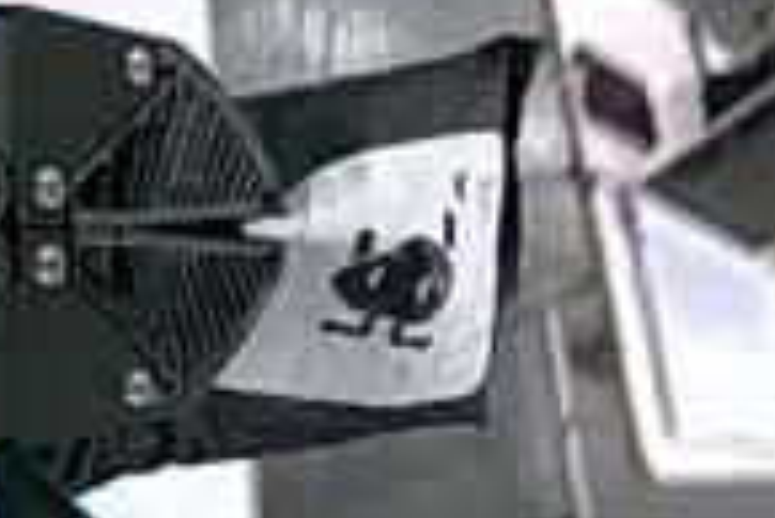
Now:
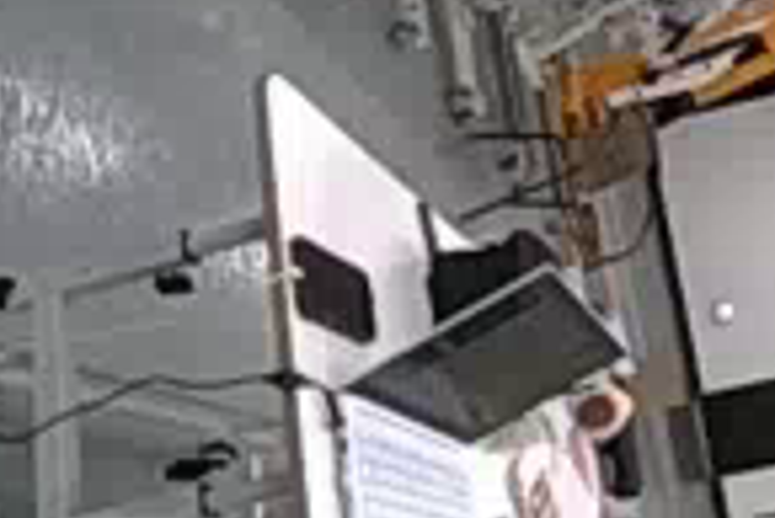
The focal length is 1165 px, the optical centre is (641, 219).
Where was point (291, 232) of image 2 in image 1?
[571, 40]
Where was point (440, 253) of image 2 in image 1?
[710, 72]
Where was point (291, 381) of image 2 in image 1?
[585, 178]
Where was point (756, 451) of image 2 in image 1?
out of view
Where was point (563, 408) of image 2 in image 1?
out of view
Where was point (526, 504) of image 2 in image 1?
out of view
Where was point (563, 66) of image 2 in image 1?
out of view
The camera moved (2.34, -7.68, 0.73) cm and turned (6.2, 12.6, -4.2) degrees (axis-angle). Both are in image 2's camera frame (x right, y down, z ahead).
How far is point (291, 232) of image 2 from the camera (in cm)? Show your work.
Match in image 1: (571, 40)
Lens distortion: small
Without the rotation = (571, 40) rotated by (-6.2, -12.6, 4.2) degrees = (318, 149)
Disparity in y = 149 - 232 = -83 px
Pixels from centre = 149 - 219 = -70 px
Depth = (focal length * move down - pixels from centre * move ahead) / disparity = (1165 * (-7.68) - (-70) * 0.73) / (-83) = (-8947.2 - (-51.1)) / (-83) = -8896.1 / (-83) = 107.2 cm
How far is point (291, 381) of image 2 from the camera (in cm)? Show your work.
Match in image 1: (585, 178)
Lens distortion: small
Without the rotation = (585, 178) rotated by (-6.2, -12.6, 4.2) degrees = (319, 292)
Disparity in y = 292 - 381 = -89 px
Pixels from centre = 292 - 219 = 73 px
Depth = (focal length * move down - pixels from centre * move ahead) / disparity = (1165 * (-7.68) - 73 * 0.73) / (-89) = (-8947.2 - 53.29) / (-89) = -9000.49 / (-89) = 101.1 cm
